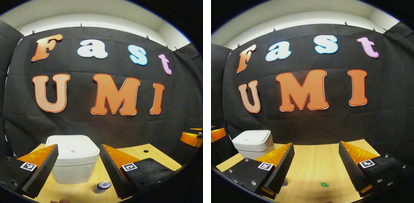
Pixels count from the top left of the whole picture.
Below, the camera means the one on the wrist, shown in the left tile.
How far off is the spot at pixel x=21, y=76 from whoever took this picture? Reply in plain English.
The distance between the lens and the spot at pixel x=21, y=76 is 50.4 cm.
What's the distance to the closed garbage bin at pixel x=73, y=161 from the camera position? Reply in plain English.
The estimated depth of the closed garbage bin at pixel x=73, y=161 from the camera is 24.0 cm.
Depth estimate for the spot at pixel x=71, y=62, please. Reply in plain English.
The distance between the lens and the spot at pixel x=71, y=62 is 58.8 cm.
